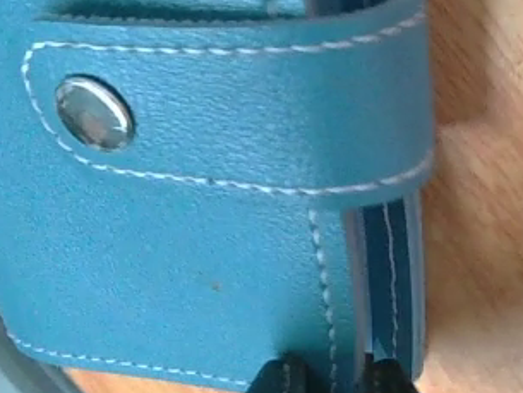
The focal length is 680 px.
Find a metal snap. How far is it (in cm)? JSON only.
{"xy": [95, 112], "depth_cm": 7.6}
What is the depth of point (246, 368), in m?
0.090
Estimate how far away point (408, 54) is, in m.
0.068
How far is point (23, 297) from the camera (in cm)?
10.0
